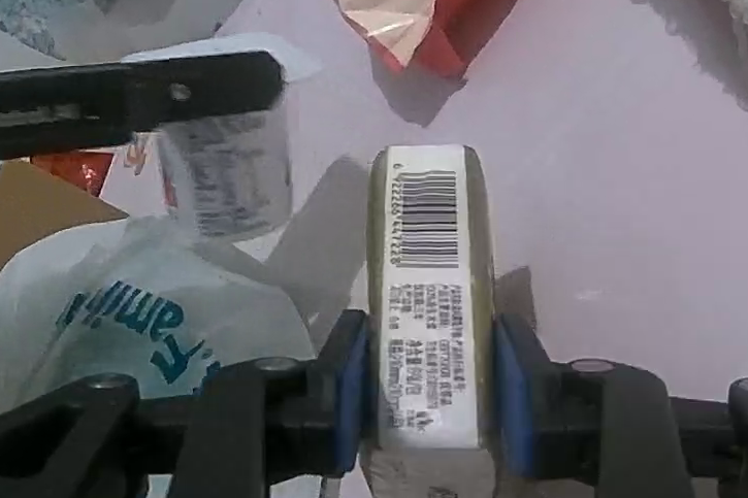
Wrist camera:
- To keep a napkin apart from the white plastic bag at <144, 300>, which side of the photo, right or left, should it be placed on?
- Right
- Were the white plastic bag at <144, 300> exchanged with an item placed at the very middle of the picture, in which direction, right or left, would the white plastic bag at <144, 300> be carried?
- Right
